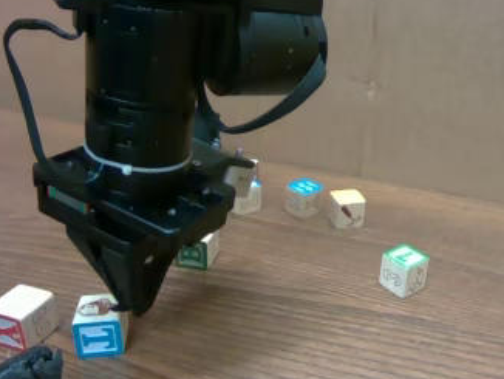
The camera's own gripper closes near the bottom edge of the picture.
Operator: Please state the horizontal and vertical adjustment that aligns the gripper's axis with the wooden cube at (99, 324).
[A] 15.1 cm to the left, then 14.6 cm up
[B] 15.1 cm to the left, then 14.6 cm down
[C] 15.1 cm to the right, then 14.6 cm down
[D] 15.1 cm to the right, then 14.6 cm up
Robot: B
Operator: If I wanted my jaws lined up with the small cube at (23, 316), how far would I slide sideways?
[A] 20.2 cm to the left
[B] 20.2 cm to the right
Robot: A
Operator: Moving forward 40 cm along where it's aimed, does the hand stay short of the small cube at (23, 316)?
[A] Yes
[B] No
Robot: B
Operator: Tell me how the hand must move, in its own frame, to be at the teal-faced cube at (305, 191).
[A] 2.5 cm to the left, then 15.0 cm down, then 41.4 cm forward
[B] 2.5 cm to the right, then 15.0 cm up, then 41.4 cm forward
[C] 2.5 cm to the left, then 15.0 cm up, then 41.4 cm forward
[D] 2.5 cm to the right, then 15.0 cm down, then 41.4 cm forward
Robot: A
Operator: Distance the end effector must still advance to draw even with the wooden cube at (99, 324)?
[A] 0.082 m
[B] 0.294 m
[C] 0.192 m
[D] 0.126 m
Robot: C
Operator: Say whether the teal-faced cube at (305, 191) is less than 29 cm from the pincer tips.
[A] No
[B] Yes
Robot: A
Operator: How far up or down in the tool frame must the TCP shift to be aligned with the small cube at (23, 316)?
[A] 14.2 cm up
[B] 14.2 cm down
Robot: B
